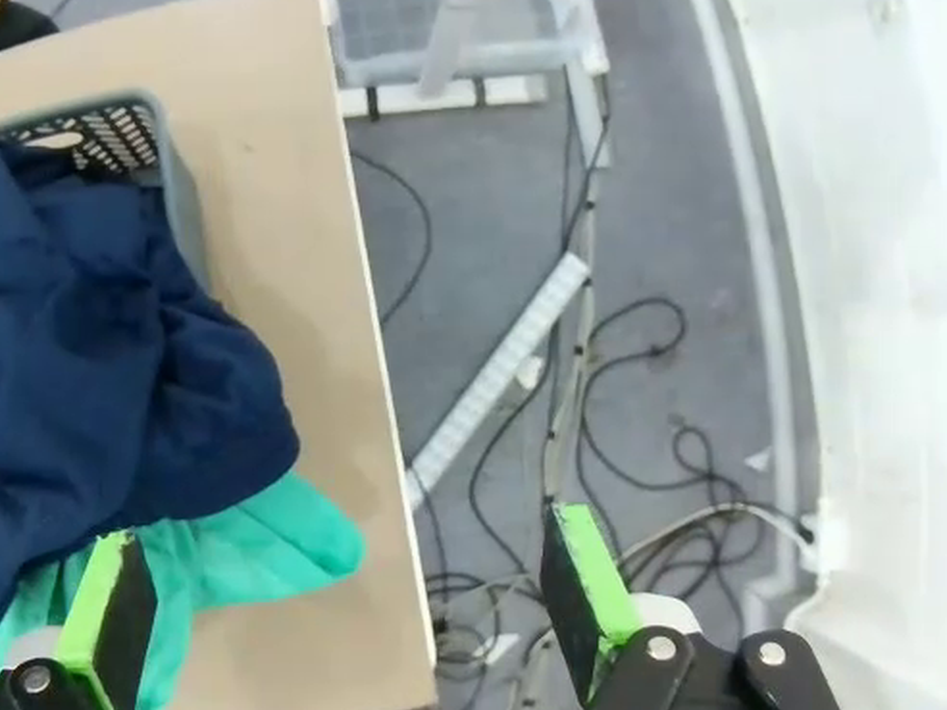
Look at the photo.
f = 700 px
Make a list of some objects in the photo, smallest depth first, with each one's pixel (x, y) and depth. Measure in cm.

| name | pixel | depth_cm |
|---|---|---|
| black cable | [447, 660] | 138.4 |
| white power strip | [537, 318] | 140.9 |
| black cable | [720, 489] | 142.1 |

